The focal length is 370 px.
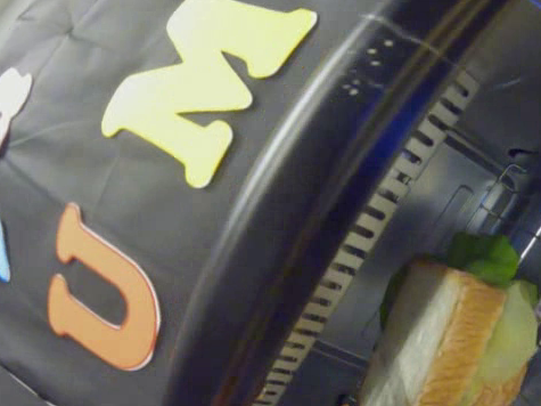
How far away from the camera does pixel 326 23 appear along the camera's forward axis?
527mm

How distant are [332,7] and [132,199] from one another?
18.99 inches

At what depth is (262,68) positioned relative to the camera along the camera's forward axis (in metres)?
0.565

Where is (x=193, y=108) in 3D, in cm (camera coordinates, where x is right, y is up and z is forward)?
(-14.2, 18.1, 61.1)

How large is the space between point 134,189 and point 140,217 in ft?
0.185

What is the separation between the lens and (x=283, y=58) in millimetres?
552

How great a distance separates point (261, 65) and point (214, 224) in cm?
29.0

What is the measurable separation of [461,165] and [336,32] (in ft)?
1.219

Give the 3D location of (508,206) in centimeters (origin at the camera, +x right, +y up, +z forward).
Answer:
(17.4, 0.2, 23.8)

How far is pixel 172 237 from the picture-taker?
2.042ft

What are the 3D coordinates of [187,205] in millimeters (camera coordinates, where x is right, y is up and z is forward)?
(-139, 0, 611)

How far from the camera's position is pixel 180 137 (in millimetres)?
618

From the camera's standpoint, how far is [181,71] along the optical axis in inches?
24.56

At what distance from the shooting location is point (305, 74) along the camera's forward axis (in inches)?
21.21

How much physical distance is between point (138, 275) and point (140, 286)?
23 mm

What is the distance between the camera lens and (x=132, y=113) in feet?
2.171

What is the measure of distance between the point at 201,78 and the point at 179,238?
304mm

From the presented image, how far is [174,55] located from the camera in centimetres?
63.3
